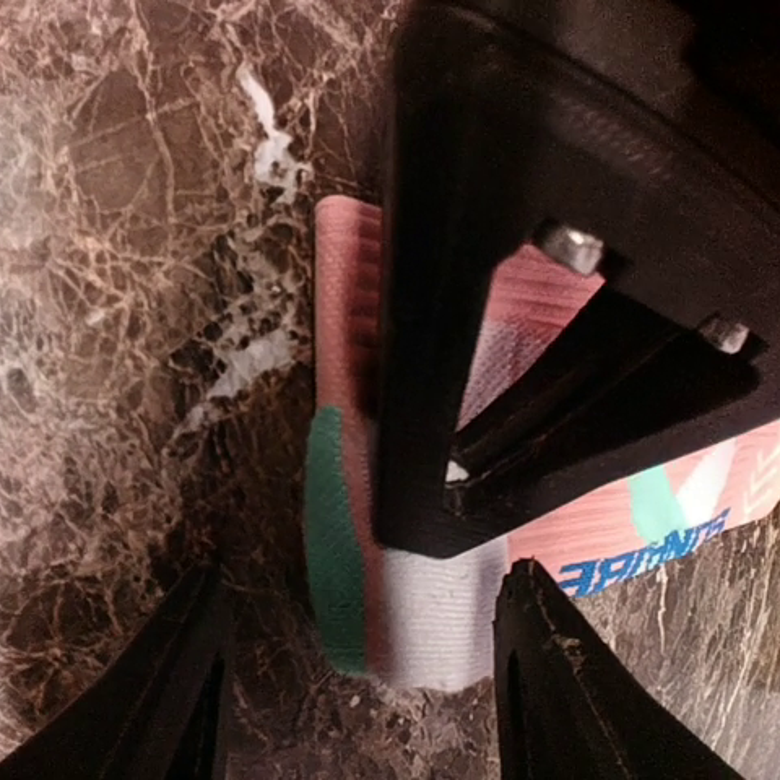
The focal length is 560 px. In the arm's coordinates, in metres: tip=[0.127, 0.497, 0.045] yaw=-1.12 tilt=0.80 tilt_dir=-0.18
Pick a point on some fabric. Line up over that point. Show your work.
Fabric: pixel (423, 634)
Going straight down, the gripper lands at: (307, 557)
Offset right in the image ~ 0.015 m
Offset up in the image ~ -0.013 m
Image right, in the arm's axes = (cos(yaw), sin(yaw)) = (cos(-1.12), sin(-1.12)) = (0.436, -0.900)
Image up, in the arm's axes = (-sin(yaw), cos(yaw)) = (0.900, 0.436)
Move = offset right * image right + offset up * image up = 0.015 * (0.436, -0.900) + (-0.013) * (0.900, 0.436) = (-0.005, -0.019) m
New position = tip + move = (0.127, 0.497) + (-0.005, -0.019) = (0.122, 0.478) m
Length of the move = sqrt((-0.005)**2 + (-0.019)**2) = 0.01965 m
Lined up to begin with (within 0.02 m)? 0.01965 < 0.02, so yes
